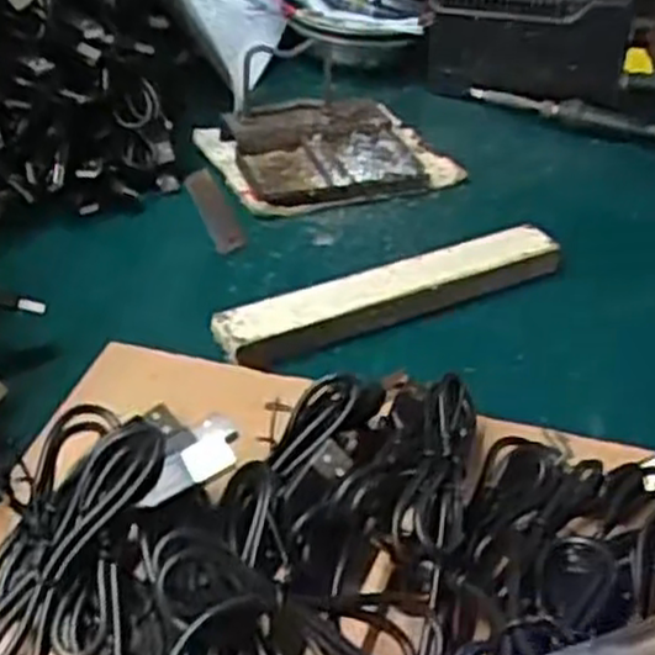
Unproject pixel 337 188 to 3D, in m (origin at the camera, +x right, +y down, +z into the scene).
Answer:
(0.006, -0.086, 0.558)

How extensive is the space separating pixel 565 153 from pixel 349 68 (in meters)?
0.19

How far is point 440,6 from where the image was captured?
0.69 metres

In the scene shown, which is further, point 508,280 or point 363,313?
point 508,280

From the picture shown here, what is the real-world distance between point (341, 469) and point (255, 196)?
0.29 meters

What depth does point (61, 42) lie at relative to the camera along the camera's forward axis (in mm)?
499

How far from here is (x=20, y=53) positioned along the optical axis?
485 millimetres

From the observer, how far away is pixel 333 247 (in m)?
0.52

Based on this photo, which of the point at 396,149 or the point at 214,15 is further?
the point at 214,15

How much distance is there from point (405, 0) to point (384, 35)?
80mm

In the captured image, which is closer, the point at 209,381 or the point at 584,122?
the point at 209,381

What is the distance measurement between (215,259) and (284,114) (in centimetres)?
15.0

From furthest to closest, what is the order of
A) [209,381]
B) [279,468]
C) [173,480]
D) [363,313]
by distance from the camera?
[363,313] → [209,381] → [279,468] → [173,480]

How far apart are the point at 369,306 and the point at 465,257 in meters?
0.07

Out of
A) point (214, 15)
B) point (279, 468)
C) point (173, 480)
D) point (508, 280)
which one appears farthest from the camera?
point (214, 15)

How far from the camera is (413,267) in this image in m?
0.48

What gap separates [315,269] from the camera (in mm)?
505

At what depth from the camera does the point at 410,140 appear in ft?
2.06

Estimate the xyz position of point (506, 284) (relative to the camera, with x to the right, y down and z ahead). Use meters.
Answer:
(0.097, -0.024, 0.492)

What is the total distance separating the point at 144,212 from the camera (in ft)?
1.78

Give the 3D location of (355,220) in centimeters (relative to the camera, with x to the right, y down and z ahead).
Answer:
(1.7, -6.6, 55.5)

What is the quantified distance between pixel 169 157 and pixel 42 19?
10.9 cm

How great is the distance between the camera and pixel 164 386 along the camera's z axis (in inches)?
14.14
